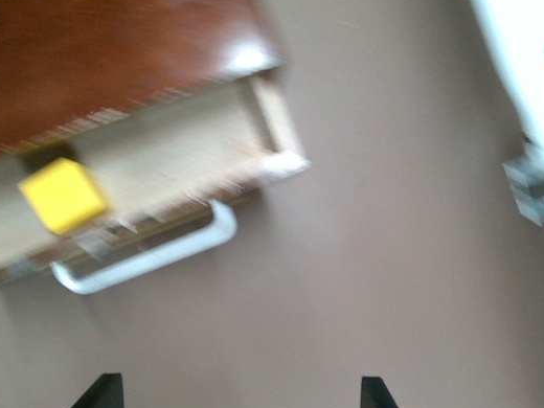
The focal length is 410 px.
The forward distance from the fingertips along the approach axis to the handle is 33 centimetres.
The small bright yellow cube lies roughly 28 centimetres from the fingertips.
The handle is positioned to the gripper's left.
